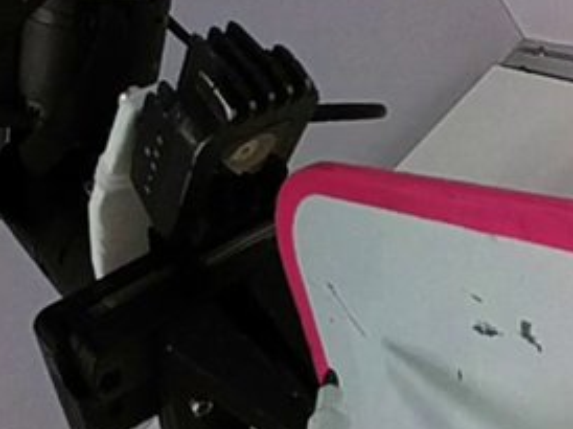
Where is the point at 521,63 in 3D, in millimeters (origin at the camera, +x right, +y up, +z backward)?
(235, 153, -688)

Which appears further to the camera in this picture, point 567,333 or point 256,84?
point 256,84

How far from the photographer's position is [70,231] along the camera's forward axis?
25.3 cm

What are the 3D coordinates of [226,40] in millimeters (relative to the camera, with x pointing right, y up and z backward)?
(-13, 38, -156)

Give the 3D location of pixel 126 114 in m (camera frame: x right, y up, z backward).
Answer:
(-0.039, 0.024, -0.172)

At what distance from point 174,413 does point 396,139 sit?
53.4 centimetres

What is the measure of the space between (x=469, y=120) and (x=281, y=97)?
545 millimetres

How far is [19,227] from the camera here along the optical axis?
279mm

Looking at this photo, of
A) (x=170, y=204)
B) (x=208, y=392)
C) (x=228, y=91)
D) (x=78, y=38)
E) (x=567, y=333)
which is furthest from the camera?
(x=78, y=38)

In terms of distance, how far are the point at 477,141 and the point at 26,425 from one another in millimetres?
506

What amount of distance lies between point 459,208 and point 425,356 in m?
0.036

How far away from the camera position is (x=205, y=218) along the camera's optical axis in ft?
0.620

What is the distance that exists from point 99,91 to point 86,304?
0.079m

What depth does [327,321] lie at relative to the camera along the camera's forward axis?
0.165 metres

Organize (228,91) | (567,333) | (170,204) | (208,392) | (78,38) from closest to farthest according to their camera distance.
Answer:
(567,333) → (228,91) → (170,204) → (208,392) → (78,38)

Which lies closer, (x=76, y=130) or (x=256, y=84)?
(x=256, y=84)

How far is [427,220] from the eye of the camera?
0.389ft

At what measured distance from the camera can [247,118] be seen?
153 millimetres

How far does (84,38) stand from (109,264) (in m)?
0.078

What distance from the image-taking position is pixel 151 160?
0.173 m

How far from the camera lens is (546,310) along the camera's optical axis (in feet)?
0.340

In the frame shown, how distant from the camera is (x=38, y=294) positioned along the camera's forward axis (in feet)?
2.034
